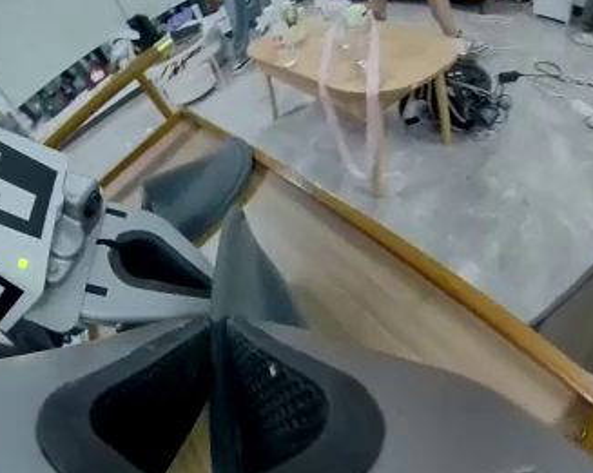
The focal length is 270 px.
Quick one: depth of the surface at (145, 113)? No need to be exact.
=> The estimated depth of the surface at (145, 113) from the camera is 221 cm.
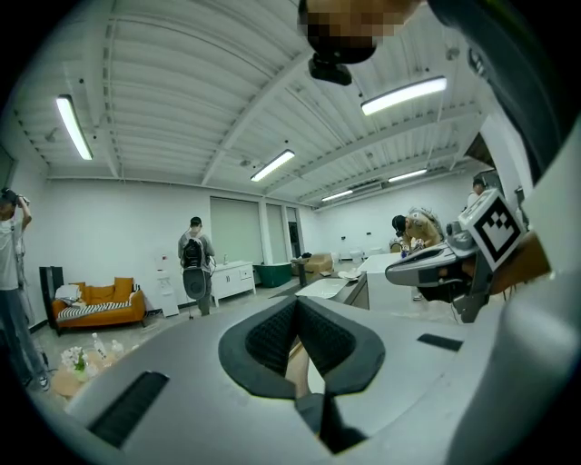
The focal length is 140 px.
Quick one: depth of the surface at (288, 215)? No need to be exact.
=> The estimated depth of the surface at (288, 215) from the camera is 501 cm.
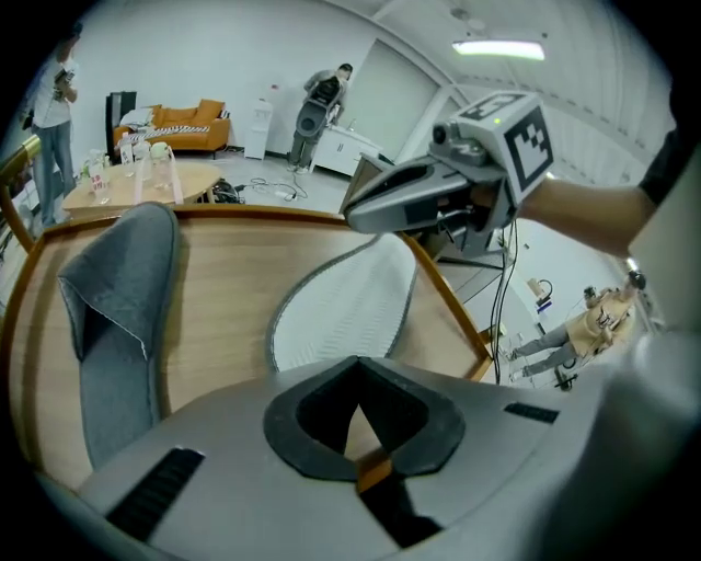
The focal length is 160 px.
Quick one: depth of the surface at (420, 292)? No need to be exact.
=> The estimated depth of the surface at (420, 292) from the camera is 25 cm.
